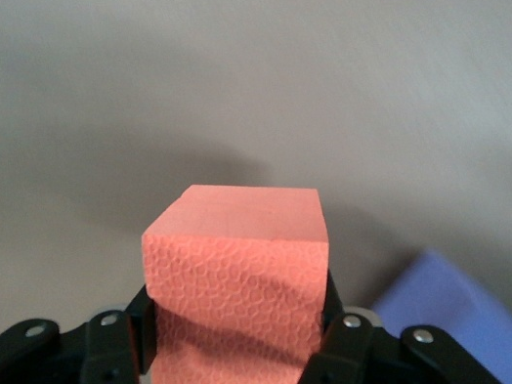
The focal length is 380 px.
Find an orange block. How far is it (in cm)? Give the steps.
Location: (236, 256)
Opposite edges: (147, 284), (325, 284)
Apparent size = 325 - 147 = 178 px
True size ~ 5.6 cm
Depth = focal length * true size / apparent size = 380 * 5.6 / 178 = 12.0 cm
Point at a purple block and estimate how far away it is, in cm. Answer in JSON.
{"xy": [434, 293], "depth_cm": 21.1}
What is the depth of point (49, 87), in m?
0.23
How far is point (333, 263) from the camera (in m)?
0.24
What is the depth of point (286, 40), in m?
0.22
